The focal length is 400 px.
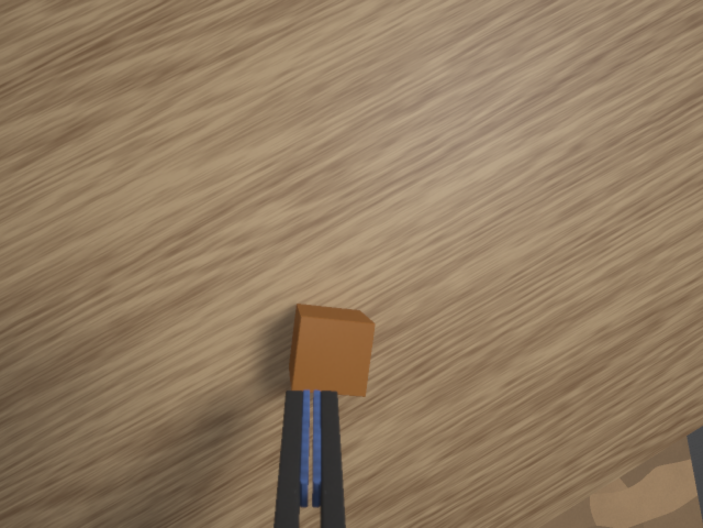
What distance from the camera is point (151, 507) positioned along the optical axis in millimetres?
161

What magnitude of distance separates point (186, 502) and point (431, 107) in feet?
0.635

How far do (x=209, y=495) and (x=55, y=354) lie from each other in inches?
3.35

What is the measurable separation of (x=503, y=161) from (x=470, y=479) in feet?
0.463

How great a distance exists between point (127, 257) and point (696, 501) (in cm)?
28.8

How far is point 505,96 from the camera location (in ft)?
0.583

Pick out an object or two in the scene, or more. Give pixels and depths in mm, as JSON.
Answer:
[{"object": "cube", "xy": [331, 350], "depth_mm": 143}]

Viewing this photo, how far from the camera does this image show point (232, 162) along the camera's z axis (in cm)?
15.8

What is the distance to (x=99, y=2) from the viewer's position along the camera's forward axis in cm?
14.5

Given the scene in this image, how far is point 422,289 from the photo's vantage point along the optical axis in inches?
6.96

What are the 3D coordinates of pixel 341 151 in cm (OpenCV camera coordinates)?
(-0.5, -4.6, 16.6)

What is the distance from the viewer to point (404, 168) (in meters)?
0.172

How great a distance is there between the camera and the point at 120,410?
0.512ft

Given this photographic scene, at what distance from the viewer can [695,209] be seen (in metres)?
0.199

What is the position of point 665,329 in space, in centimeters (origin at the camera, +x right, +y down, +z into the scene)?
(14.3, 3.0, 20.0)

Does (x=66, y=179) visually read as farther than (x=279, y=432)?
No
